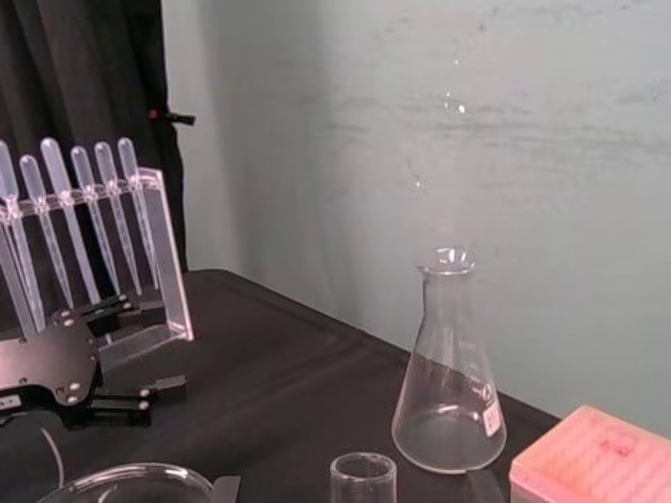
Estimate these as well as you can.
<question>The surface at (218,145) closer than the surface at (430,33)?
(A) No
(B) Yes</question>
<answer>A</answer>
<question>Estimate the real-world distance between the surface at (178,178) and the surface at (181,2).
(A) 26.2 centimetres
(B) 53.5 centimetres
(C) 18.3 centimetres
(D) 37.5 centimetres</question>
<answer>D</answer>
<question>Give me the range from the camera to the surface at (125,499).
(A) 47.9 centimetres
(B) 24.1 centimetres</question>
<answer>B</answer>
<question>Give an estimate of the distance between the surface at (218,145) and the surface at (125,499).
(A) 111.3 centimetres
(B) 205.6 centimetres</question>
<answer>A</answer>
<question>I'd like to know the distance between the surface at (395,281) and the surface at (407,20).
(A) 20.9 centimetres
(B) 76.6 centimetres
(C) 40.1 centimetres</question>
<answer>C</answer>
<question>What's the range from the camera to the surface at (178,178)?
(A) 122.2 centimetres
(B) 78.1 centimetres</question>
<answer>A</answer>
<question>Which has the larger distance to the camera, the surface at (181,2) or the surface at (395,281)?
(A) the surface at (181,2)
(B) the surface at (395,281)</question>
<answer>A</answer>
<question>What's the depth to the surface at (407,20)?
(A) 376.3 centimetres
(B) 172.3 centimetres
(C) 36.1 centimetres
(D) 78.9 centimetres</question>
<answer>D</answer>
